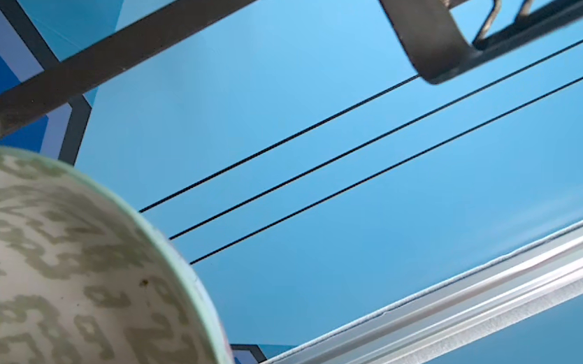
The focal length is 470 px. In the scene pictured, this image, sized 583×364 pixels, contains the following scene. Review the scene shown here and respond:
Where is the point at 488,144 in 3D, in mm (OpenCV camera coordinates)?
(162, -31, 416)

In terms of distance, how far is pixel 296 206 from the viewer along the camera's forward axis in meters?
0.391

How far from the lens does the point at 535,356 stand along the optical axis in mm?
495

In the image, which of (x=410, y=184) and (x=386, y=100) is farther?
(x=410, y=184)

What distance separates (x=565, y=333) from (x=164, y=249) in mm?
514

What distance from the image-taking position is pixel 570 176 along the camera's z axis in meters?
0.475

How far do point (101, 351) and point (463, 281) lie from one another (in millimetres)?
453

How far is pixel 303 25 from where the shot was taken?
0.293m

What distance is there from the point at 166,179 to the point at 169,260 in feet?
0.824

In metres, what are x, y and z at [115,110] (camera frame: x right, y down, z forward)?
(-0.113, -0.043, 0.286)

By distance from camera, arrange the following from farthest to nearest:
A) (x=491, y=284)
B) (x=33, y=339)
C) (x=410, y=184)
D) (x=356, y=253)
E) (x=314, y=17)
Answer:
1. (x=491, y=284)
2. (x=356, y=253)
3. (x=410, y=184)
4. (x=314, y=17)
5. (x=33, y=339)

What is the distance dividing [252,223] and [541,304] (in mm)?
321

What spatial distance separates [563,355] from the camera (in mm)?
491

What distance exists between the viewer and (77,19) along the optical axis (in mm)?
243

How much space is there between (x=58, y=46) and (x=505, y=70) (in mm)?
316

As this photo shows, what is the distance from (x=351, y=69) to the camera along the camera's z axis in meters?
0.325

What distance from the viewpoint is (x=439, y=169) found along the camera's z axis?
16.37 inches

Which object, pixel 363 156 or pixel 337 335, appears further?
pixel 337 335

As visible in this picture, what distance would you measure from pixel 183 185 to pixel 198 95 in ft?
0.234

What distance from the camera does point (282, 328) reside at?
0.494 meters

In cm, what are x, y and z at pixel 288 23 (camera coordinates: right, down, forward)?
(-0.4, -9.3, 28.9)

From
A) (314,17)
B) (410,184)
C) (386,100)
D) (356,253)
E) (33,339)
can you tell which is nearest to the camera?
(33,339)

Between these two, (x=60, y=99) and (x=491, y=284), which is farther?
(x=491, y=284)
